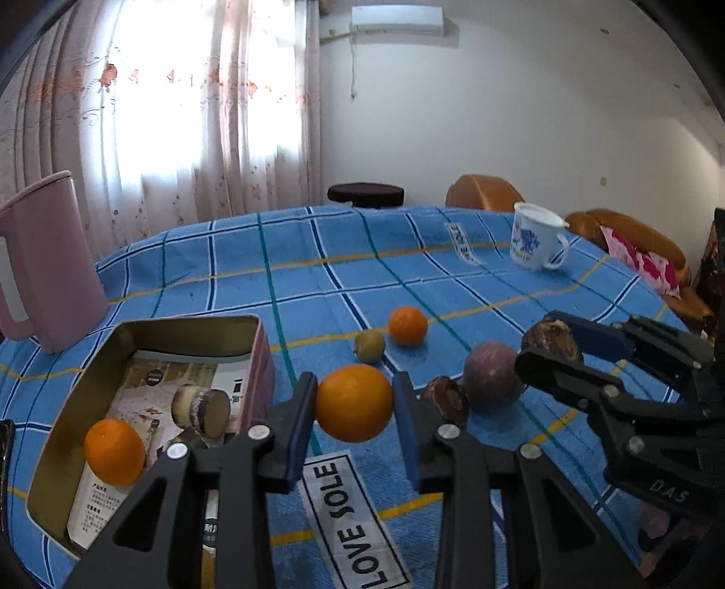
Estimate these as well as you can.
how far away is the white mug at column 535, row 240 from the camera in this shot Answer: 38 cm
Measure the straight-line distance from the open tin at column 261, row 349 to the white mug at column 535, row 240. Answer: 43 cm
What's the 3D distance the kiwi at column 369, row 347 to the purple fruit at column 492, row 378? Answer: 10 cm
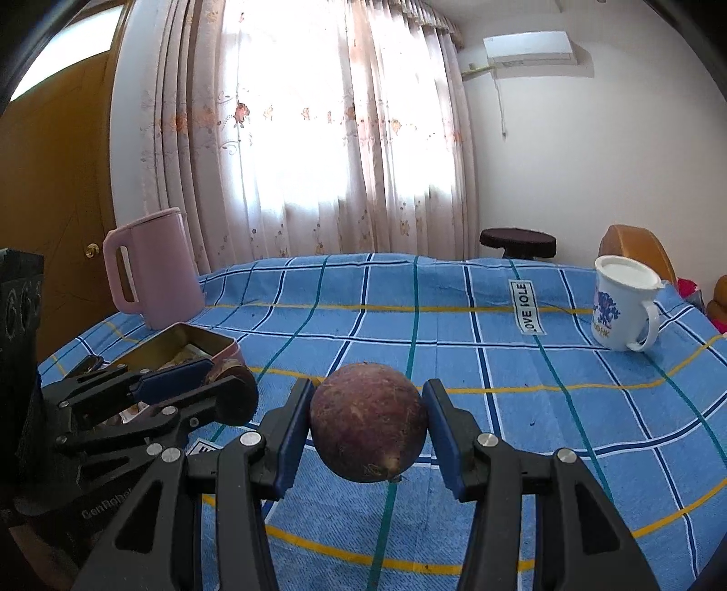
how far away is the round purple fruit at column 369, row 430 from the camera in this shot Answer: 9 cm
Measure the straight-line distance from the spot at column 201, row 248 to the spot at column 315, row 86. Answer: 98 cm
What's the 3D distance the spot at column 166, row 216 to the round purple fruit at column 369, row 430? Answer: 51 cm
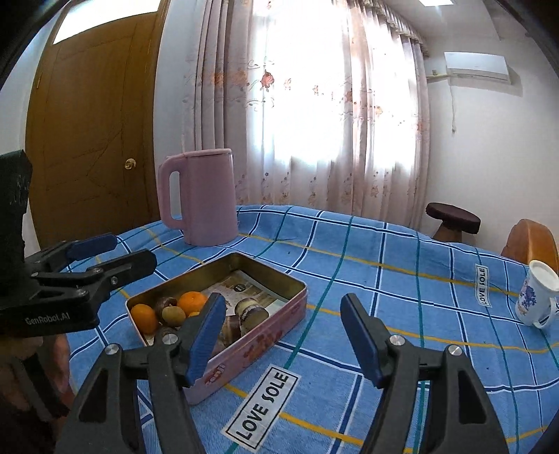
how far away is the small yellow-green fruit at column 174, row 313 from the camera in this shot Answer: 22 cm
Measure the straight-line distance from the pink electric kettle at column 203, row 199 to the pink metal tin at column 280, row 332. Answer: 33 cm
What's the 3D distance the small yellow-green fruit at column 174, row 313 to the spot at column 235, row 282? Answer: 13 cm
